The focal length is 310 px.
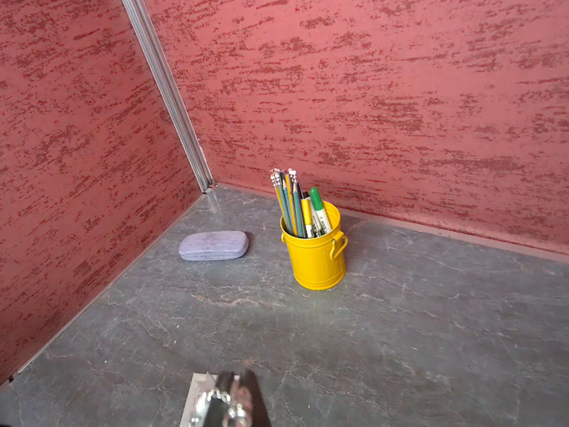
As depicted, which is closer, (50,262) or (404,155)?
(404,155)

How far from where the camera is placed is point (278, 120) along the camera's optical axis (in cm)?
65.7

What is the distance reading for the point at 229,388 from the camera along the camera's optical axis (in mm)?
84

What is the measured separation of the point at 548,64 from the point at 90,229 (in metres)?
0.822

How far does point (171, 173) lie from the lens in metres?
0.833

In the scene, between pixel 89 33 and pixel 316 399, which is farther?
pixel 89 33

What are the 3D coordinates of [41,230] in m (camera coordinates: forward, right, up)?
(0.577, -0.520, -0.035)

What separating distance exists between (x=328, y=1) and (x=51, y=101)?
1.789 ft

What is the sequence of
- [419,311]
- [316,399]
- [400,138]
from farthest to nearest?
[400,138] > [419,311] > [316,399]

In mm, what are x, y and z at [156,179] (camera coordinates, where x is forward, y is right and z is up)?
(796, -354, 87)

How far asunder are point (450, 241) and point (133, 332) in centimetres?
58.6

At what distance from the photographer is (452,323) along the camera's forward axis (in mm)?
470

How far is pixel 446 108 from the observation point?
1.595 ft

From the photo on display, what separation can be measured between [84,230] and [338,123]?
0.599 m

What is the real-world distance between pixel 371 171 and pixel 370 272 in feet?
0.592

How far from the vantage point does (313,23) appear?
501mm

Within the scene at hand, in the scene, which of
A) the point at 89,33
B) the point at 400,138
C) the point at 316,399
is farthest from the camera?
the point at 89,33

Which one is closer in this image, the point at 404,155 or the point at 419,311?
the point at 419,311

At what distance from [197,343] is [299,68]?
0.483m

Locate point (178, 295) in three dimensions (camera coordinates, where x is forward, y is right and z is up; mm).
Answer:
(595, -217, -155)

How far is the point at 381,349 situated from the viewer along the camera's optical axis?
458 millimetres

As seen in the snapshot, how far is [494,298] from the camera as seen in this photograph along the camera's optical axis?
486 mm

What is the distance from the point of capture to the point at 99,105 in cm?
63.7
